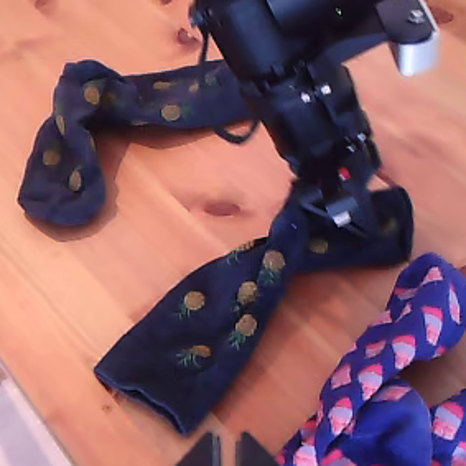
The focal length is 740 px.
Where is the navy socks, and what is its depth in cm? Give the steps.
Pixel: (107, 117)
Edges: (24, 177), (210, 61)
Apparent size = √((210 - 24)² + (177 - 61)²) = 219 px
Actual size ≈ 18.7 cm
Depth = focal length × actual size / apparent size = 740 × 18.7 / 219 = 63.2 cm
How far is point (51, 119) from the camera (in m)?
0.61
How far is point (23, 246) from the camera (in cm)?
56.0
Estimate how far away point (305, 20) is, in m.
0.40
